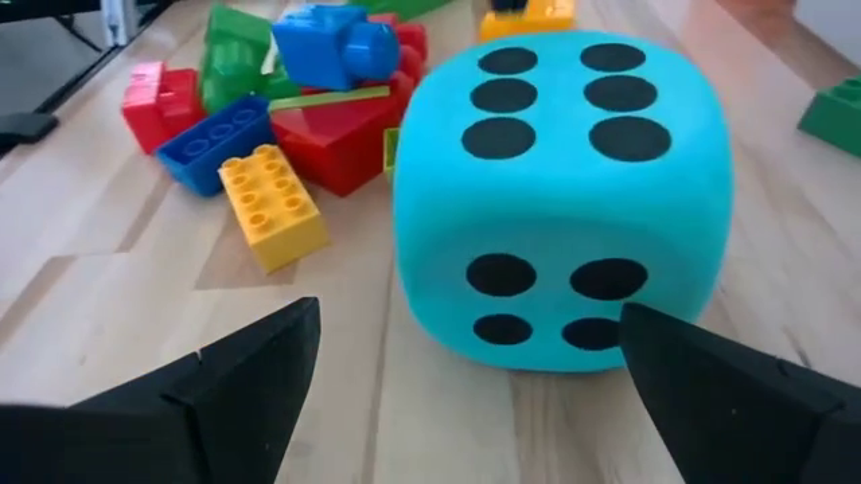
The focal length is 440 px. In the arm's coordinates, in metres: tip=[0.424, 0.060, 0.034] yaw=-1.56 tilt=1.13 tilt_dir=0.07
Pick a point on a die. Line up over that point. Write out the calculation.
Die: pixel (563, 174)
Spot straight below the gripper: (483, 399)
Offset right in the image ≈ 0.022 m
Offset up in the image ≈ 0.011 m
Image right, in the arm's axes = (cos(yaw), sin(yaw)) = (cos(-1.56), sin(-1.56)) = (0.011, -1.000)
Image up, in the arm's axes = (-sin(yaw), cos(yaw)) = (1.000, 0.011)
Move = offset right × image right + offset up × image up = 0.022 × (0.011, -1.000) + 0.011 × (1.000, 0.011) = (0.011, -0.022) m
New position = tip + move = (0.424, 0.060) + (0.011, -0.022) = (0.435, 0.038) m
Distance to move = √(0.011² + (-0.022)²) = 0.025 m
Lined up before moving (within 0.02 m)? 0.025 ≥ 0.02, so no
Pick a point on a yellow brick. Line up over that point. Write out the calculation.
Yellow brick: pixel (276, 210)
Spot straight below the gripper: (483, 399)
Offset right in the image ≈ -0.081 m
Offset up in the image ≈ 0.079 m
Image right, in the arm's axes = (cos(yaw), sin(yaw)) = (cos(-1.56), sin(-1.56)) = (0.011, -1.000)
Image up, in the arm's axes = (-sin(yaw), cos(yaw)) = (1.000, 0.011)
Move = offset right × image right + offset up × image up = -0.081 × (0.011, -1.000) + 0.079 × (1.000, 0.011) = (0.078, 0.082) m
New position = tip + move = (0.424, 0.060) + (0.078, 0.082) = (0.502, 0.142) m
Distance to move = √(0.078² + 0.082²) = 0.113 m
Lined up before moving (within 0.02 m)? 0.113 ≥ 0.02, so no
